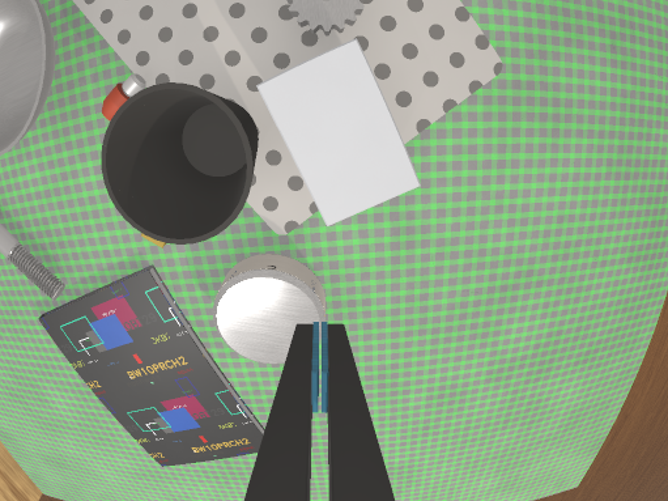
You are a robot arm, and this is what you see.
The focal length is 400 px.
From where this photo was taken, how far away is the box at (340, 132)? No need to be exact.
7 in.
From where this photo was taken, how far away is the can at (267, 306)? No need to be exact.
11 in.
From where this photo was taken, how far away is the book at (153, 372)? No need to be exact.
13 in.
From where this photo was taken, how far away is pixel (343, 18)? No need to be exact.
8 in.
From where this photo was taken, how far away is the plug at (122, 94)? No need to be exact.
9 in.
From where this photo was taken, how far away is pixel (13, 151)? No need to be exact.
10 in.
